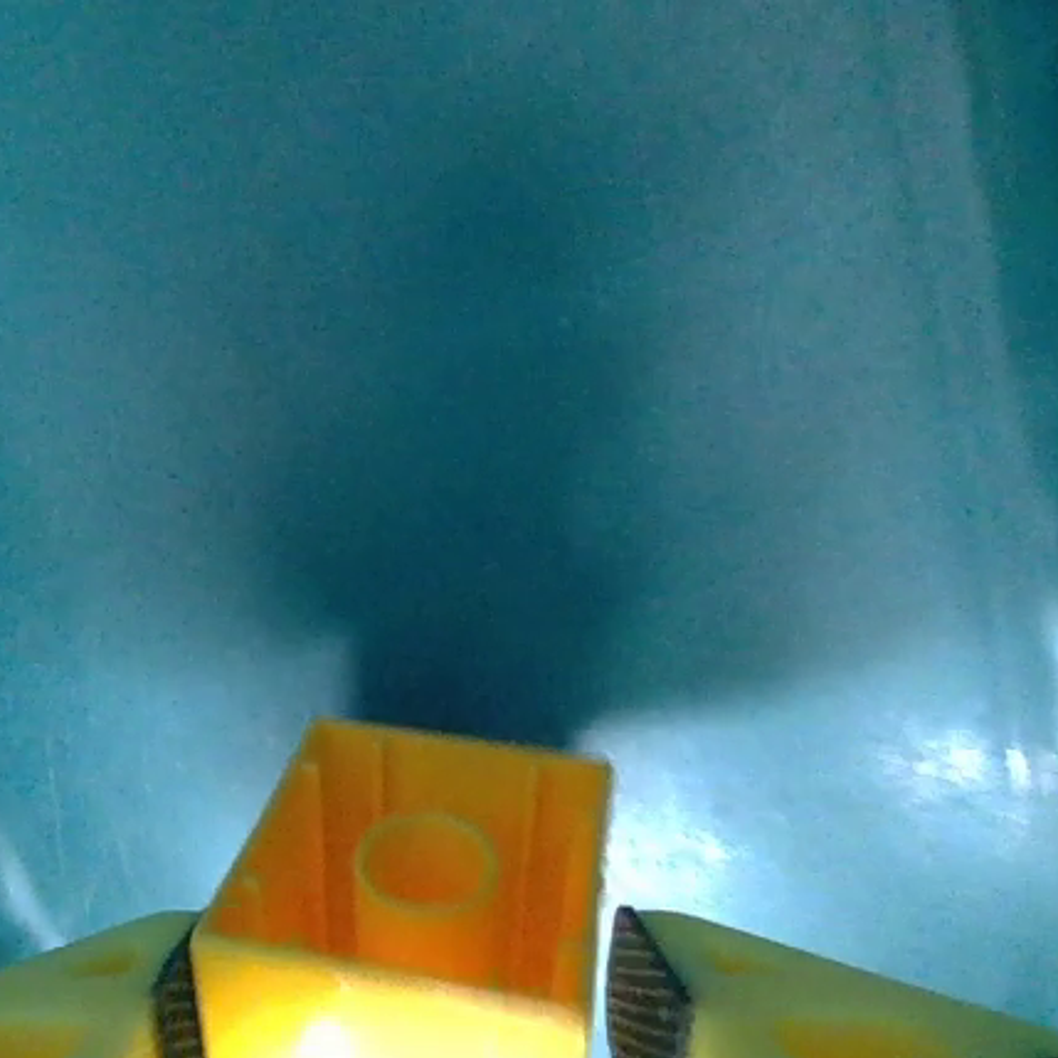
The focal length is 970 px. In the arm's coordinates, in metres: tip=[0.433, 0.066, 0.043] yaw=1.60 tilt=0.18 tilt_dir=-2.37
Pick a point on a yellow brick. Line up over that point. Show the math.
Yellow brick: pixel (415, 913)
Where the gripper would land: (417, 960)
Gap right in the picture ~ 0.001 m
Gap up in the picture ~ 0.013 m
Picture right, in the arm's axes = (cos(yaw), sin(yaw)) = (cos(1.60), sin(1.60)) = (-0.029, 1.000)
Picture up, in the arm's axes = (-sin(yaw), cos(yaw)) = (-1.000, -0.029)
Move = gap right * picture right + gap up * picture up = 0.001 * (-0.029, 1.000) + 0.013 * (-1.000, -0.029) = (-0.013, 0.001) m
New position = tip + move = (0.433, 0.066) + (-0.013, 0.001) = (0.420, 0.067) m
Distance to move = sqrt((-0.013)**2 + 0.001**2) = 0.013 m
Lined up to begin with (within 0.02 m)? 0.013 < 0.02, so yes
